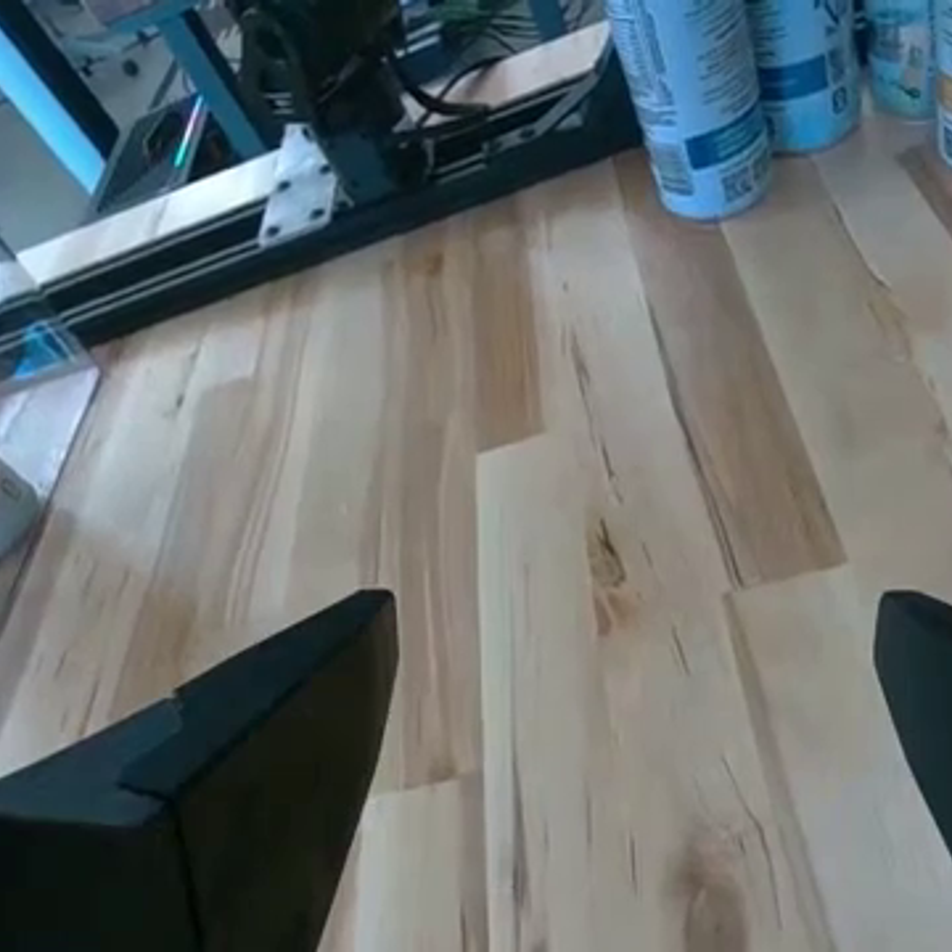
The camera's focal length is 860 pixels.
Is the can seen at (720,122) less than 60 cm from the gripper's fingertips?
yes
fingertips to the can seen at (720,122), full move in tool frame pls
right 5.7 cm; up 7.7 cm; forward 32.8 cm
